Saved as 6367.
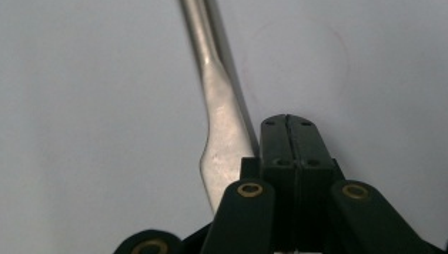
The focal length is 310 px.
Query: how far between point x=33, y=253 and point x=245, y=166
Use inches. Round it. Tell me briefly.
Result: Just about 4 inches.
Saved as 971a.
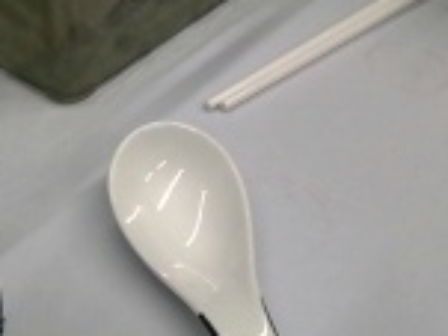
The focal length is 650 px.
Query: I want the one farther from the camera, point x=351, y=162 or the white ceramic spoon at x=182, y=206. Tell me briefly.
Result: Point x=351, y=162 is farther.
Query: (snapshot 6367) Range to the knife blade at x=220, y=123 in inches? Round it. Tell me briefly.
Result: 4 inches.
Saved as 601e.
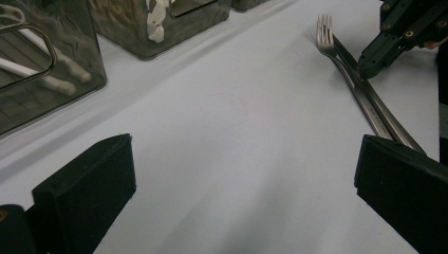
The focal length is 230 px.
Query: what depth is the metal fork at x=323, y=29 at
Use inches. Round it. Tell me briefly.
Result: Depth: 13 inches.
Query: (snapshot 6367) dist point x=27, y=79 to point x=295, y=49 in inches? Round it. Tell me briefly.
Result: That's roughly 4 inches.
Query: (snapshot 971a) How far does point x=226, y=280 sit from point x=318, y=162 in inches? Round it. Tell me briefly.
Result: I'd say 3 inches.
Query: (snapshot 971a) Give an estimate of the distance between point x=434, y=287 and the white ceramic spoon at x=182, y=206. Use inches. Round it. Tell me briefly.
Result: approx 3 inches
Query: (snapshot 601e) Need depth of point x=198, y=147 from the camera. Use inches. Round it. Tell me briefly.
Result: About 7 inches.
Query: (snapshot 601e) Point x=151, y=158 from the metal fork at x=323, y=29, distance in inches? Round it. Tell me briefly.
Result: Just about 12 inches.
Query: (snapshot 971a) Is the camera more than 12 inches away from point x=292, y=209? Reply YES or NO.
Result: NO
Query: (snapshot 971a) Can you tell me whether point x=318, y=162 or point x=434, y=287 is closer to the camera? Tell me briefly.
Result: Point x=434, y=287, by the look of it.
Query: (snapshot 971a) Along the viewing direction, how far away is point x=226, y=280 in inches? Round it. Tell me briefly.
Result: Estimated at 8 inches.
